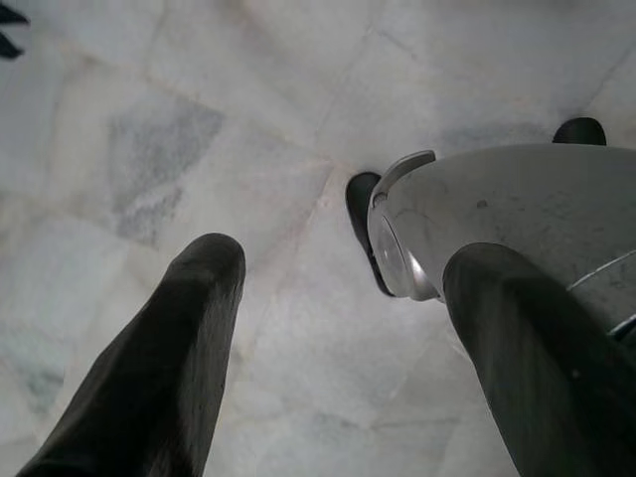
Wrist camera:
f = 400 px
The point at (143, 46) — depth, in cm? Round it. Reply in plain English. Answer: The camera sees the point at (143, 46) at a depth of 57 cm.
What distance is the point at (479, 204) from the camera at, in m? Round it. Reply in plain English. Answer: In this image, the depth of the point at (479, 204) is roughly 0.15 m.
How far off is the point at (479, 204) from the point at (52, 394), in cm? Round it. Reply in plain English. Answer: The segment joining the point at (52, 394) and the point at (479, 204) has a length of 82 cm.
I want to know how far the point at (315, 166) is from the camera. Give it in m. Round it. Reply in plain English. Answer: In camera coordinates, the point at (315, 166) has a depth of 0.58 m.
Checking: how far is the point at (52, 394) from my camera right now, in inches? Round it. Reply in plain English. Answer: Relative to the camera, the point at (52, 394) sits at a depth of 27 in.
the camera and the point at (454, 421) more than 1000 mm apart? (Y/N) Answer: N.
